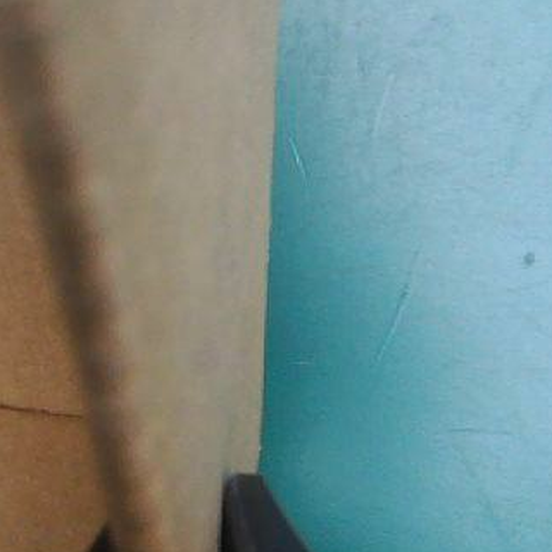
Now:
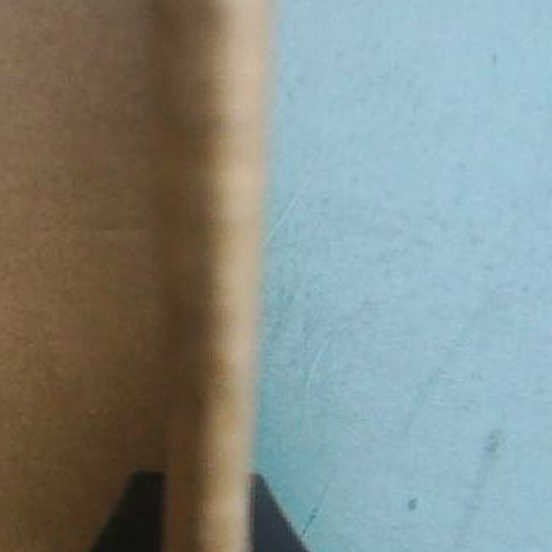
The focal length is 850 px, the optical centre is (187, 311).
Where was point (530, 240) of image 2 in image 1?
out of view
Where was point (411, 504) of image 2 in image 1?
[528, 259]
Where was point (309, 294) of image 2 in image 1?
[361, 23]
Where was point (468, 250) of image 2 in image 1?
out of view
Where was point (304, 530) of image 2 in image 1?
[396, 313]
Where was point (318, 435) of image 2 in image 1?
[397, 197]
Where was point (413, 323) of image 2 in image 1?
[501, 31]
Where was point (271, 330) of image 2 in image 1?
[320, 79]
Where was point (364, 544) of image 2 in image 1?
[474, 317]
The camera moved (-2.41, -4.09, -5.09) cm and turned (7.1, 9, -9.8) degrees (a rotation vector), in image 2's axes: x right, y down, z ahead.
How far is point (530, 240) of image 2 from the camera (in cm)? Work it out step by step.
Match in image 1: out of view, so can't triangulate
Depth ≈ 32.2 cm
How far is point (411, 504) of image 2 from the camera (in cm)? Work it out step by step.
Match in image 1: (528, 259)
Lens distortion: small
With the camera's turn undone = (528, 259) rotated by (-7.1, -9, 9.8) degrees = (377, 409)
Parallax in y = 409 - 504 = -95 px
Pixels from centre = 409 - 311 = 98 px
Depth = (focal length × move down - pixels from centre × move ahead) / parallax = (850 × (-4.09) - 98 × (-5.09)) / (-95) = (-3476.5 - (-498.82)) / (-95) = -2977.68 / (-95) = 31.3 cm
